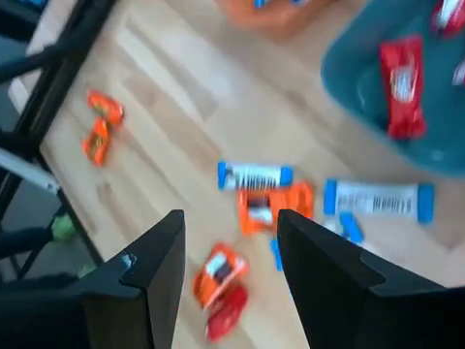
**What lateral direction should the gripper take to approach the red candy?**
right

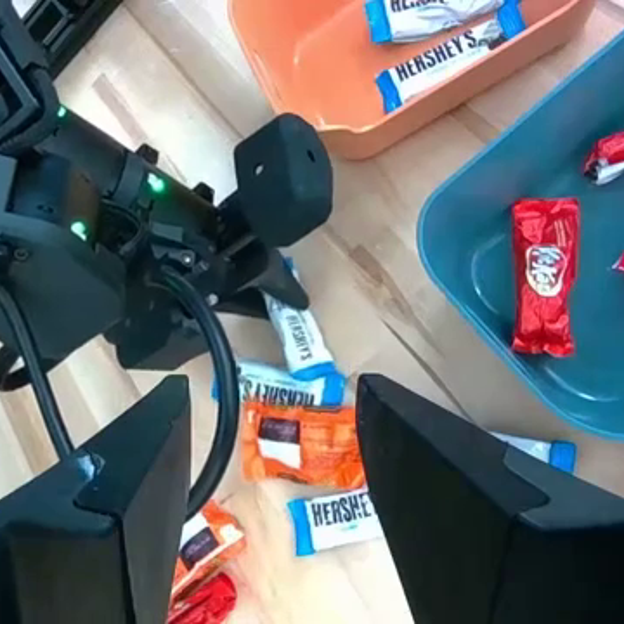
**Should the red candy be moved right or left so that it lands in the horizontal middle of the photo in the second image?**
left

